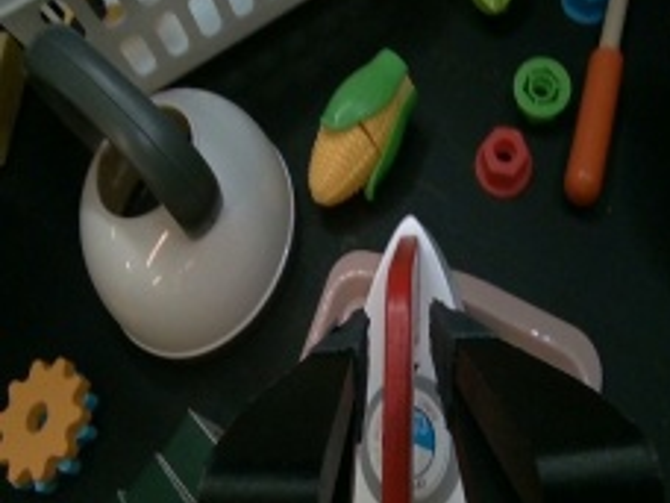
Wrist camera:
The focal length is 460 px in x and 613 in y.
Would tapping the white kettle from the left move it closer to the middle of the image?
Yes

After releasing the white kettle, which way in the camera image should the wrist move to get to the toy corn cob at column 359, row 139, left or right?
Right

